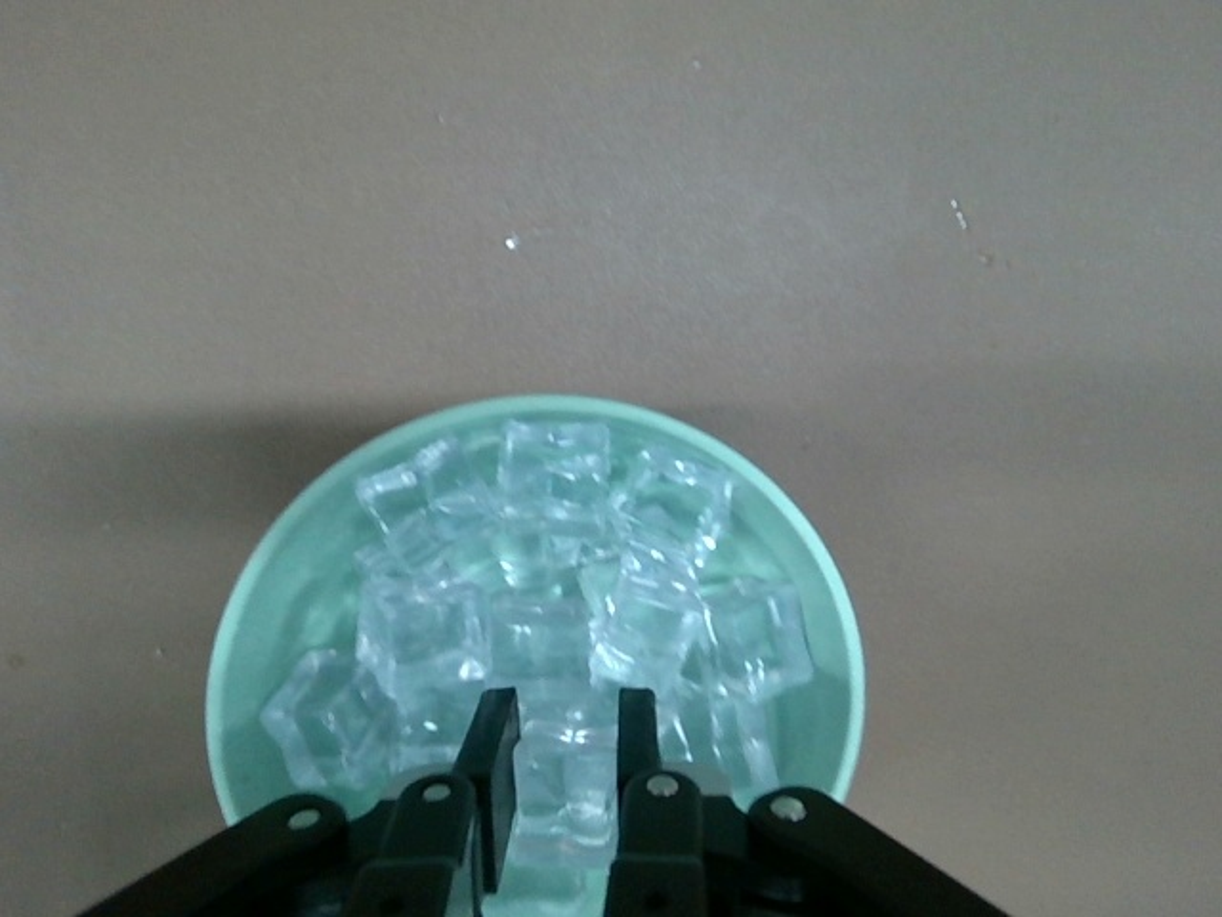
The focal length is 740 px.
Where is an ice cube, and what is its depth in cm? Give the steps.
Location: (422, 639)
Edge pixels: (356, 644), (487, 644)
Apparent size = 487 - 356 = 131 px
Actual size ≈ 2.9 cm
Depth = focal length * actual size / apparent size = 740 * 2.9 / 131 = 16.4 cm
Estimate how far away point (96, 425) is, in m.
0.18
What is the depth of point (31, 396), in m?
0.18
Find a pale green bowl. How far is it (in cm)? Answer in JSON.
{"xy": [291, 606], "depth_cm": 15.5}
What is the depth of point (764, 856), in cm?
10.5
